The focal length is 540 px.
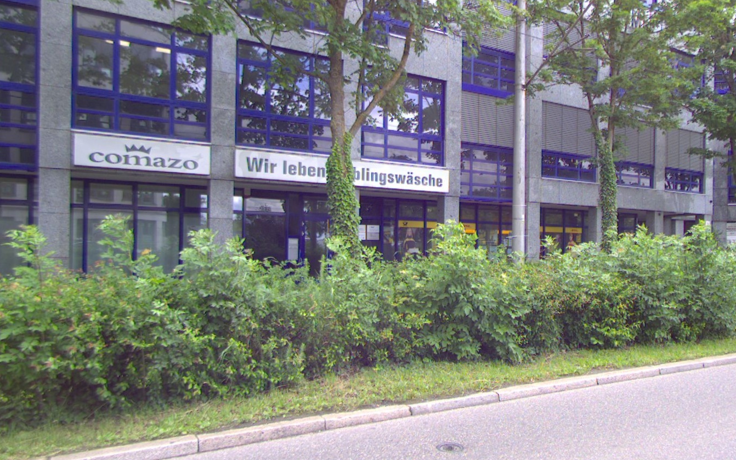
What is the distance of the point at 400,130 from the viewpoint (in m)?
17.4

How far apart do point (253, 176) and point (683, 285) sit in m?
10.8

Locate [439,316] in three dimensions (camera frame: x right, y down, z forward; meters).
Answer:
(0.89, 1.03, 6.63)

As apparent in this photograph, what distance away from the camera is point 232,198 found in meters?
17.8

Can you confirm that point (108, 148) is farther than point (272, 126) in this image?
No

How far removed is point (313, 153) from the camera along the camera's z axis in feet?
51.2

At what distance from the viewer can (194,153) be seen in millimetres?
14194

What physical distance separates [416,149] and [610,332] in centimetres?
1108

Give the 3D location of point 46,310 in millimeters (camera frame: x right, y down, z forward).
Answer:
(-2527, 613, 4449)

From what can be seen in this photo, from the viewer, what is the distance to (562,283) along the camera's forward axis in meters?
7.06

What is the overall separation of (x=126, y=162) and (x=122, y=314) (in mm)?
9978

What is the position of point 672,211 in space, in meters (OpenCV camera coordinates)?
(15.84, -0.92, 27.05)

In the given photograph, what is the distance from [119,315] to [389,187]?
1303cm

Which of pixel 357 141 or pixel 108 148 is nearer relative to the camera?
pixel 108 148

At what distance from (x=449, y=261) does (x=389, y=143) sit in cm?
1128

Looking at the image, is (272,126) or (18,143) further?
(272,126)

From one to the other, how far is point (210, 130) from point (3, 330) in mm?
11024

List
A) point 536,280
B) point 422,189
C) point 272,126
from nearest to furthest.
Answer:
1. point 536,280
2. point 272,126
3. point 422,189

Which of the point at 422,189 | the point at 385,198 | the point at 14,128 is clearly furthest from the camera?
the point at 385,198

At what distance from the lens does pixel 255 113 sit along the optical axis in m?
15.2

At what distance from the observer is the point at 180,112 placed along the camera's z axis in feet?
47.1

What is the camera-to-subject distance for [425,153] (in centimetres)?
1786

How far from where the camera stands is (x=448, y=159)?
18.0 metres
